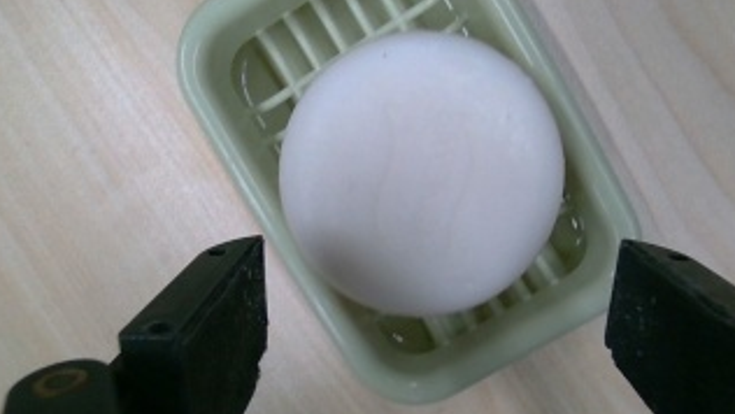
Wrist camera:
the green dish at (215,91) depth (from camera): 131mm
the soap at (422,168) - width: 63mm
